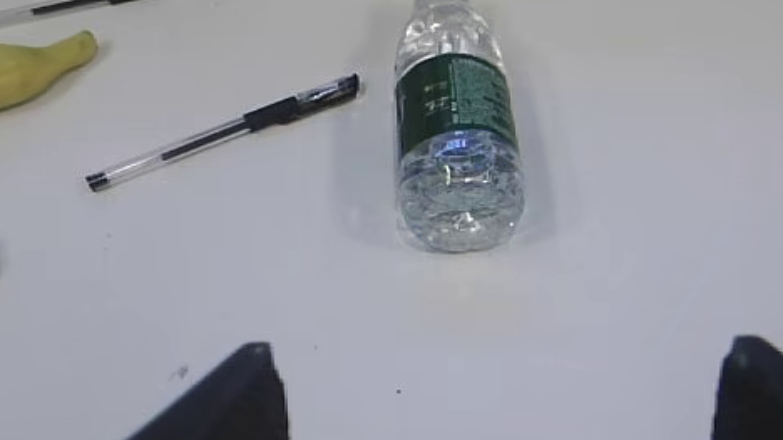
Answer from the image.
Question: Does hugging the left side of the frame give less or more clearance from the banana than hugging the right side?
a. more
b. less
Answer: b

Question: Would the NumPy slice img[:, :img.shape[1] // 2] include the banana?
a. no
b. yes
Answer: b

